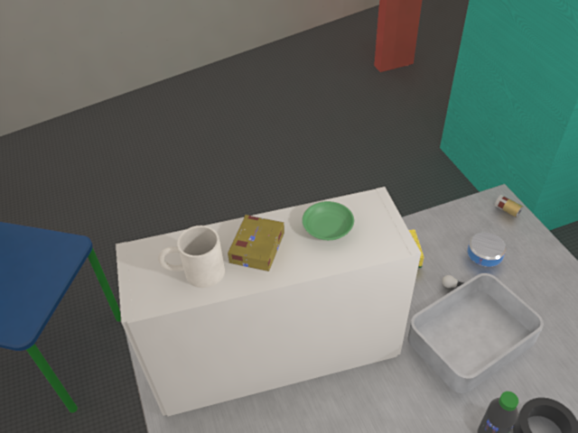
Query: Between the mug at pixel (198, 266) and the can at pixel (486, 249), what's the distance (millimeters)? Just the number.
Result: 761
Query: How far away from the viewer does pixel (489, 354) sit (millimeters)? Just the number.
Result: 1214
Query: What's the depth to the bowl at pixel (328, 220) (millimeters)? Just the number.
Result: 1036
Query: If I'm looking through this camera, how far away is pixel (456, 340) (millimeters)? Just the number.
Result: 1240
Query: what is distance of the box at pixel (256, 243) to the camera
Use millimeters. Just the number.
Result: 973
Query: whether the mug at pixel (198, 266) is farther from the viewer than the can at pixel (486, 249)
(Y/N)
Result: N
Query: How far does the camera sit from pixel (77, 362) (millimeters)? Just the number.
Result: 2154
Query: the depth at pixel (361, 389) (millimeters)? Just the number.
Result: 1175
